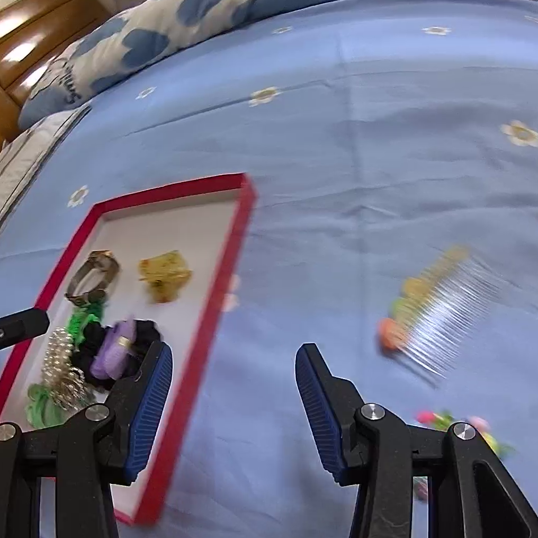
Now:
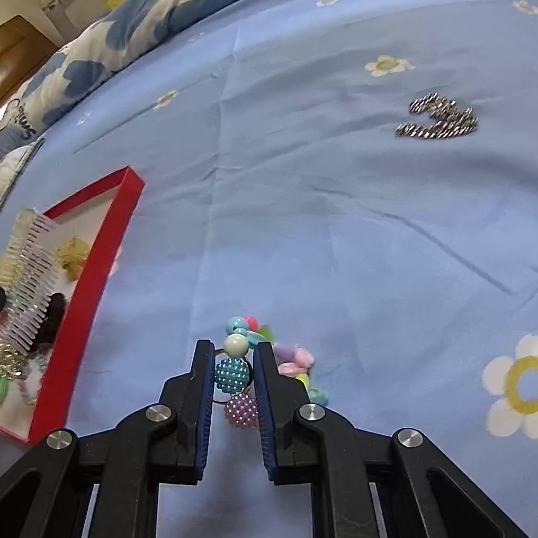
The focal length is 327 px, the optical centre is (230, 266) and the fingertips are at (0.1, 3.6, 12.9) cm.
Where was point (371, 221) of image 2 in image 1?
[531, 316]
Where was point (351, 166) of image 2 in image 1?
[511, 249]
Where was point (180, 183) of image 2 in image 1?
[312, 211]
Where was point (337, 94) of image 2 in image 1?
[481, 153]
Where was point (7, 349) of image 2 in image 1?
[67, 377]
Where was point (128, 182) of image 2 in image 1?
[246, 195]
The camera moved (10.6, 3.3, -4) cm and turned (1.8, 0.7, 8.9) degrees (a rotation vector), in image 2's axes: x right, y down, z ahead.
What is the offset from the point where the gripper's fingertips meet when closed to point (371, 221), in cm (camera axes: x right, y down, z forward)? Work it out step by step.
Same point in image 1: (531, 316)
Lens distortion: too large to triangulate
Depth by eye: about 17.5 cm
Right of the camera: about 8.2 cm
Down from the camera: about -2.6 cm
From the fingertips = (right, down, depth) - fingertips = (8.2, -2.6, 17.5) - (0.1, 3.6, 12.9) = (8.1, -6.2, 4.6) cm
Between the fingers? no
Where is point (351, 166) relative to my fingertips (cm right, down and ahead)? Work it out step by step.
Same point in image 1: (511, 249)
Lens distortion: too large to triangulate
Depth by eye: about 20.6 cm
Right of the camera: about 8.3 cm
Down from the camera: about -6.8 cm
From the fingertips = (right, down, depth) - fingertips = (8.3, -6.8, 20.6) - (0.1, 3.6, 12.9) = (8.2, -10.4, 7.7) cm
Between the fingers? no
